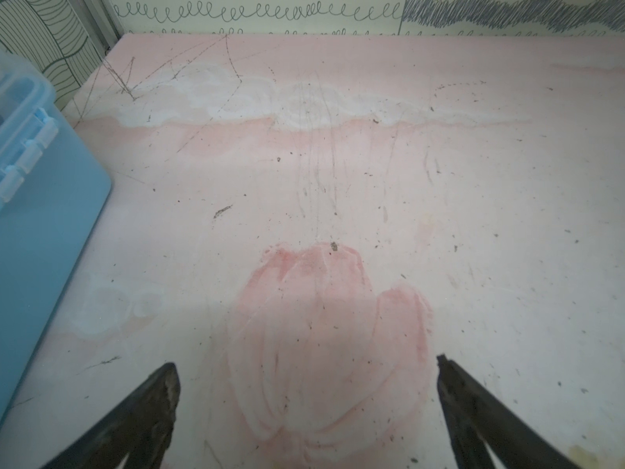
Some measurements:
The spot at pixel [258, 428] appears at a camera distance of 124 mm.
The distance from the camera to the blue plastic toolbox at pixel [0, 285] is 119 mm.
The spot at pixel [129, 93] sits 256 mm from the camera.
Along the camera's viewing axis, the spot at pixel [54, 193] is 144 mm out.
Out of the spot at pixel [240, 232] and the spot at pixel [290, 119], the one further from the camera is the spot at pixel [290, 119].
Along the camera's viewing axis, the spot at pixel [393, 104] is 249 mm out.
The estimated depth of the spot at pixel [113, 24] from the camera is 340 mm.
